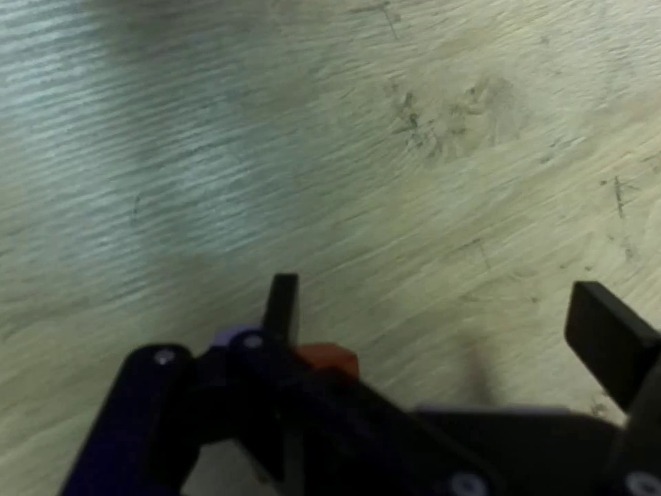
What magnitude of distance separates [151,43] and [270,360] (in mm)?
163

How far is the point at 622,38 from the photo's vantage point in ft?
0.91

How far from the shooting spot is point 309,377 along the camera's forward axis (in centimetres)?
9.5

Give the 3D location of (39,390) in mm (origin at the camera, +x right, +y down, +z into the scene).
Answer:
(-108, 53, 188)

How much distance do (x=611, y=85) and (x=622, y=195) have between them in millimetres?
60

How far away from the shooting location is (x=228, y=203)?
8.40 inches

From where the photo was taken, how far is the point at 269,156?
22.0 centimetres

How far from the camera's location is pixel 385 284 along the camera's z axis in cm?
22.8

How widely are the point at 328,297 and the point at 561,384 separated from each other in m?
0.12

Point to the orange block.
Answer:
[329,356]

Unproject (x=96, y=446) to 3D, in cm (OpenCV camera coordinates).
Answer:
(-3.9, 3.3, 8.4)

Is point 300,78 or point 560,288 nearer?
point 300,78

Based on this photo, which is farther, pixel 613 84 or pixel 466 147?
pixel 613 84

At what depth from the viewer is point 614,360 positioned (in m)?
0.13

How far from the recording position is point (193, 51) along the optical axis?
21.6 centimetres

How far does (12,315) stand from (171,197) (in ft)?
0.24

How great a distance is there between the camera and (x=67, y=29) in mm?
203

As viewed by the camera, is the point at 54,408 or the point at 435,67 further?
the point at 435,67
